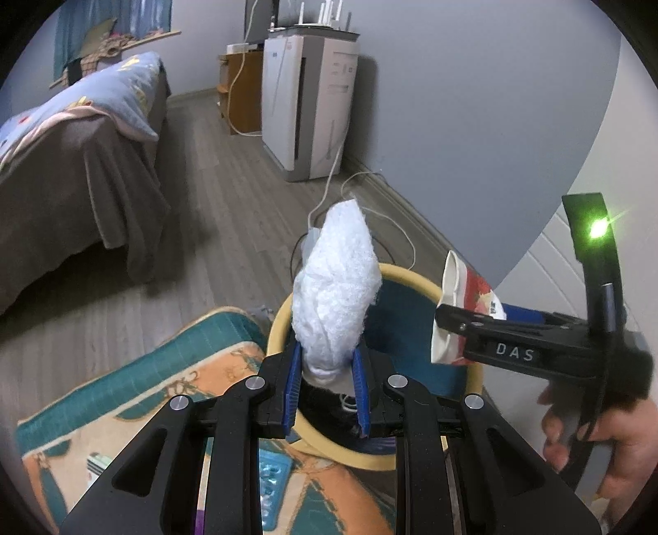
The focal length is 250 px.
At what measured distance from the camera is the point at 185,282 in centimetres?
58.6

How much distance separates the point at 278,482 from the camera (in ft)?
0.575

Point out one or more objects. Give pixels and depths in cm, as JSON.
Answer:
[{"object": "crumpled white tissue wad", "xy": [335, 288], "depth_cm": 12.3}, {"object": "wooden floor", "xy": [230, 173], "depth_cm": 93.8}, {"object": "patterned mat", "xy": [136, 395], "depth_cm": 20.2}]

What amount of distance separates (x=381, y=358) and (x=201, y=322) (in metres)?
0.258

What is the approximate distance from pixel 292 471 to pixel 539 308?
44.8cm

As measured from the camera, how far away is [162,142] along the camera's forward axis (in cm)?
115.7

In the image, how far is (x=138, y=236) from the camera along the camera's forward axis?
508 mm

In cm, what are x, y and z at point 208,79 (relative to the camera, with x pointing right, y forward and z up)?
(-133.7, 195.3, 213.1)

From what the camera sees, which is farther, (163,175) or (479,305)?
(163,175)

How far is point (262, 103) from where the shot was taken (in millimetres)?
910

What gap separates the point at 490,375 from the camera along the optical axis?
462mm

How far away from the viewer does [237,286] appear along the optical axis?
604mm

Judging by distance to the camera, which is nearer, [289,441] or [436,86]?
[289,441]

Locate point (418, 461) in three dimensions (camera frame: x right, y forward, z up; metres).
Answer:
(0.022, 0.047, -0.047)

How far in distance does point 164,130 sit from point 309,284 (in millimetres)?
1930

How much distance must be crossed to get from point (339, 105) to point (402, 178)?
13.66 inches

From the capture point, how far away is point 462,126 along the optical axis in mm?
499

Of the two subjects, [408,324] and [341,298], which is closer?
[341,298]
